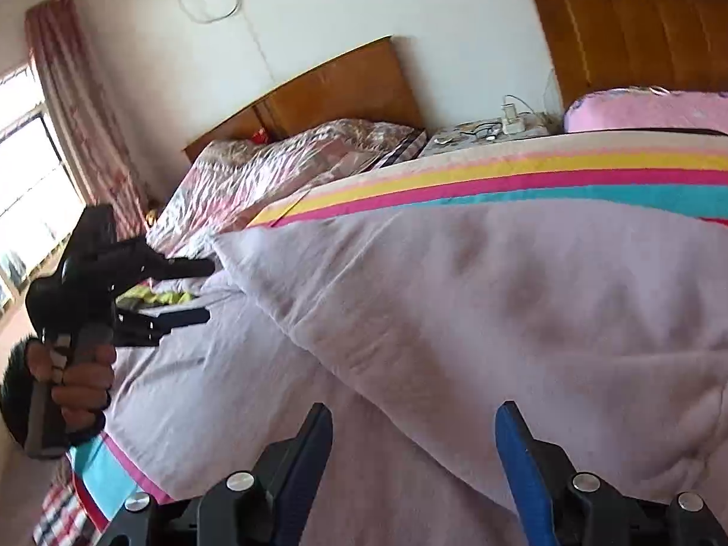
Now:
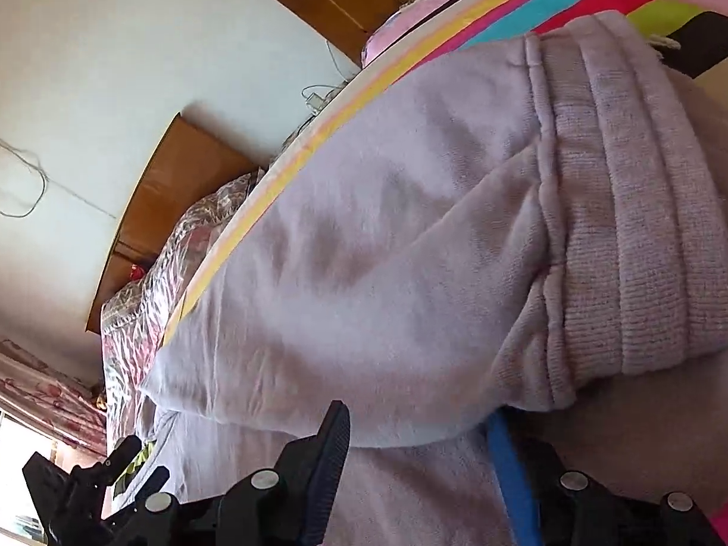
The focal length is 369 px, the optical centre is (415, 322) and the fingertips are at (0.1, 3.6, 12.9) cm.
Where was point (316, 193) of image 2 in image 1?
[541, 234]
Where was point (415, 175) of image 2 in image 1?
[641, 302]
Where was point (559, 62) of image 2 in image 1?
out of view
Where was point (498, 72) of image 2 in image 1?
out of view
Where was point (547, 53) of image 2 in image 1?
out of view
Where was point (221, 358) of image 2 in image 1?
[336, 292]
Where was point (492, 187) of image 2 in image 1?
[700, 369]
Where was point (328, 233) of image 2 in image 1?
[536, 279]
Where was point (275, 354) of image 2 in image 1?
[406, 336]
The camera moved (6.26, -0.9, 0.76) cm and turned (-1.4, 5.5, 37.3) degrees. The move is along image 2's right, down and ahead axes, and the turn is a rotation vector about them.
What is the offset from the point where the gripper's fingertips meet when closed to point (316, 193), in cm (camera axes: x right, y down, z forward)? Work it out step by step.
Same point in image 1: (541, 234)
Lens distortion: too large to triangulate
Depth: about 21.6 cm
Right of the camera: about -6.2 cm
Down from the camera: about -8.1 cm
Offset = (right, down, depth) - fingertips = (-6.2, -8.1, 21.6) - (0.1, 3.6, 12.9) = (-6.3, -11.7, 8.7) cm
Between the fingers? no
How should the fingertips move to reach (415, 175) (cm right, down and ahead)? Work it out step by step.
Same point in image 1: (641, 302)
Lens distortion: too large to triangulate
Depth: about 16.5 cm
Right of the camera: about 0.0 cm
Down from the camera: about -7.0 cm
Offset = (right, down, depth) - fingertips = (0.0, -7.0, 16.5) - (0.1, 3.6, 12.9) = (-0.1, -10.6, 3.6) cm
Between the fingers? no
